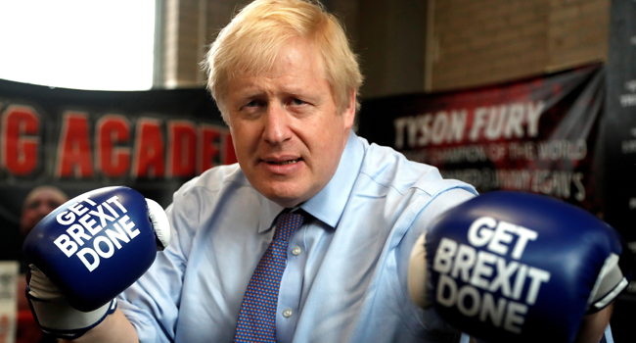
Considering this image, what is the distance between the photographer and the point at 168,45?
4008 millimetres

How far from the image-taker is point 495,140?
280 cm

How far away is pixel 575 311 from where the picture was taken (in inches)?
27.9

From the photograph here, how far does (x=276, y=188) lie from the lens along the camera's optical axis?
1187 millimetres

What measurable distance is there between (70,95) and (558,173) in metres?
2.35

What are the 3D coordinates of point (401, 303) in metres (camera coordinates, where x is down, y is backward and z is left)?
(0.26, -1.07, -0.17)

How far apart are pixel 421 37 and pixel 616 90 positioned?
2.28 metres

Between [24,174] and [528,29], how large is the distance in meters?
3.07

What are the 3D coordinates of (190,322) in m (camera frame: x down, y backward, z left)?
(0.36, -1.26, 0.30)

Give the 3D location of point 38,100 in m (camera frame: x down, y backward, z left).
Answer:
(-0.33, -2.46, 1.28)

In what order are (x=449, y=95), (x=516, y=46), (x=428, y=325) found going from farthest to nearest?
(x=516, y=46), (x=449, y=95), (x=428, y=325)

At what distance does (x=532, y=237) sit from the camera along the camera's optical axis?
0.72 meters

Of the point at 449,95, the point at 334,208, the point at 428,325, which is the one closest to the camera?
the point at 428,325

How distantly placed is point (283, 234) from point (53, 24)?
10.0ft

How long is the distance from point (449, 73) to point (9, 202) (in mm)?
3083

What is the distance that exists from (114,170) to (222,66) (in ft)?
5.51

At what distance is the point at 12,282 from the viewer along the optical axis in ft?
7.42

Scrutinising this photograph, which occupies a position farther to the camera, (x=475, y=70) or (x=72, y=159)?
(x=475, y=70)

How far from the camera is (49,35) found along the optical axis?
11.5 feet

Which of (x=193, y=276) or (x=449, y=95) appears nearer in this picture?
(x=193, y=276)

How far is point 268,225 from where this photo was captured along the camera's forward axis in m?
1.30

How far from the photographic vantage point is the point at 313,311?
1116mm
